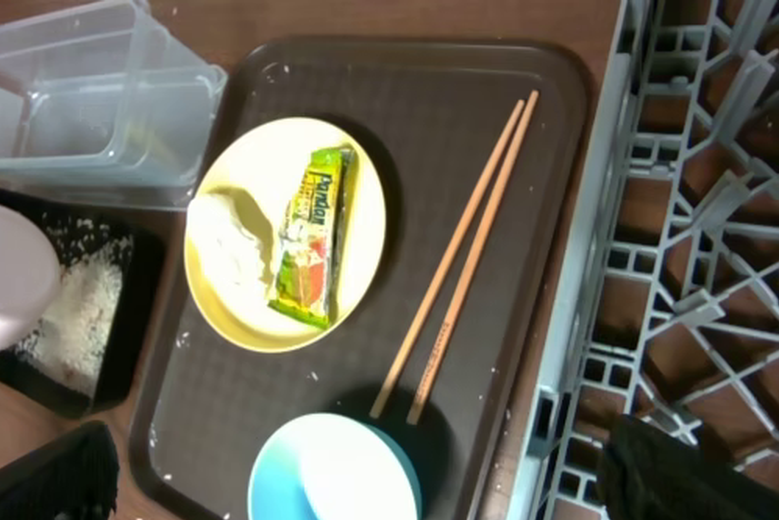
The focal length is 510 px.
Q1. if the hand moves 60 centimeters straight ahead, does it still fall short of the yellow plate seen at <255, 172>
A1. No

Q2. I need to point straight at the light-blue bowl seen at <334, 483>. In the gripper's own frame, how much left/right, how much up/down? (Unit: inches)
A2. left by 0.5; down by 8.3

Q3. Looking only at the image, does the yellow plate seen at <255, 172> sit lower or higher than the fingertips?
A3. Higher

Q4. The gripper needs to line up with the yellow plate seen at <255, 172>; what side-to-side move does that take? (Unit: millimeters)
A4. left by 83

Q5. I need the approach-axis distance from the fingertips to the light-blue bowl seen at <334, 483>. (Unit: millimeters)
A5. 195

